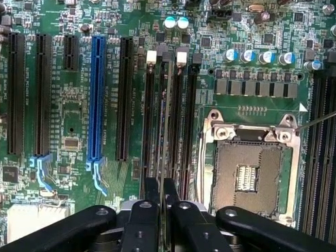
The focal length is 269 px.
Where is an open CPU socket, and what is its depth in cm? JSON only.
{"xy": [251, 172], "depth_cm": 20.3}
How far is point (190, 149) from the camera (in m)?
0.199
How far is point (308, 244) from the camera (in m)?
0.082
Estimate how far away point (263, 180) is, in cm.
20.3
